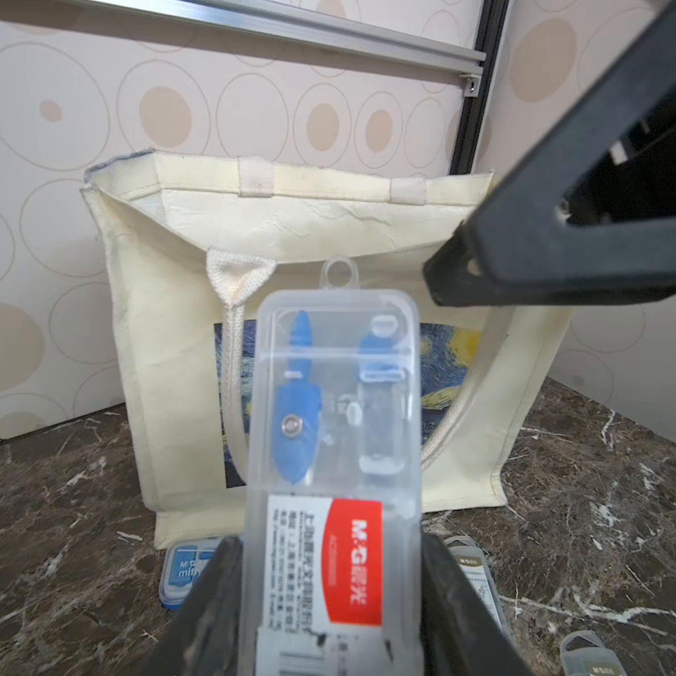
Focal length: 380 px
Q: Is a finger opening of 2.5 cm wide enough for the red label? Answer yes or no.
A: Yes.
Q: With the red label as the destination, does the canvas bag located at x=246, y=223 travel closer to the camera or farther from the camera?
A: closer
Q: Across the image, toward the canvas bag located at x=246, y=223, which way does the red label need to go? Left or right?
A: left
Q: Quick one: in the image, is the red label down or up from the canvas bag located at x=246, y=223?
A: down
